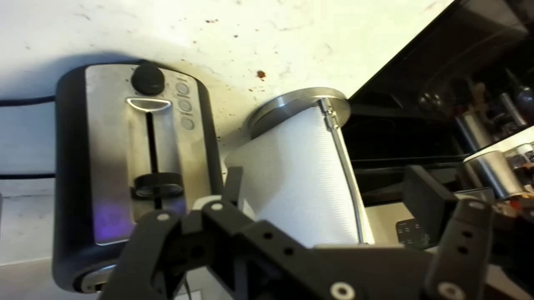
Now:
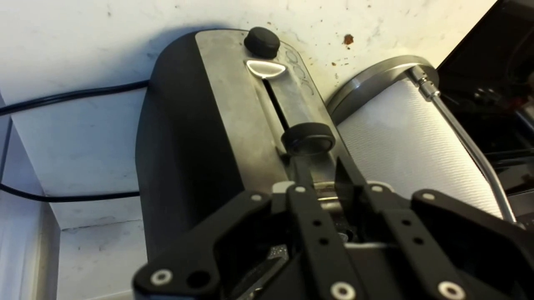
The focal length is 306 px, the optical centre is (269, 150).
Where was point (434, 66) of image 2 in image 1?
[347, 97]
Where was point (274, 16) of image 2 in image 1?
[187, 55]
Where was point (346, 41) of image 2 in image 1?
[259, 75]
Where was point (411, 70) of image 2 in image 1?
[321, 101]
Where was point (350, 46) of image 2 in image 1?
[264, 78]
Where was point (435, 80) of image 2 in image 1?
[345, 110]
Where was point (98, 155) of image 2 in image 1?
[33, 145]
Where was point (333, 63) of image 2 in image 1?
[250, 89]
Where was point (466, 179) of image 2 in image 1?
[338, 203]
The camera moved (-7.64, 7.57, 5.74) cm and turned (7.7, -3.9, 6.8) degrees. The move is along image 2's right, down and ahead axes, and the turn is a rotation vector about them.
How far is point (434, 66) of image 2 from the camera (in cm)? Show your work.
Same point in image 1: (347, 97)
Lens distortion: small
With the camera's turn undone = (347, 97) rotated by (-7.7, 3.9, -6.8) degrees = (364, 128)
Disparity in x = 364 − 434 = -70 px
Pixels from centre = 364 − 269 = 95 px
Depth = (focal length × move right − pixels from centre × move ahead) ÷ disparity = (306 × (-7.64) − 95 × 5.74) ÷ (-70) = (-2337.84 − 545.3) ÷ (-70) = -2883.14 ÷ (-70) = 41.2 cm
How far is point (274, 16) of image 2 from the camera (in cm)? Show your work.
Same point in image 1: (187, 55)
Lens distortion: small
With the camera's turn undone = (187, 55) rotated by (-7.7, 3.9, -6.8) degrees = (203, 108)
Disparity in y = 108 − 16 = 92 px
Pixels from centre = 108 − 150 = -42 px
Depth = (focal length × move down − pixels from centre × move ahead) ÷ disparity = (306 × 7.57 − (-42) × 5.74) ÷ 92 = (2316.42 − (-241.08)) ÷ 92 = 2557.5 ÷ 92 = 27.8 cm
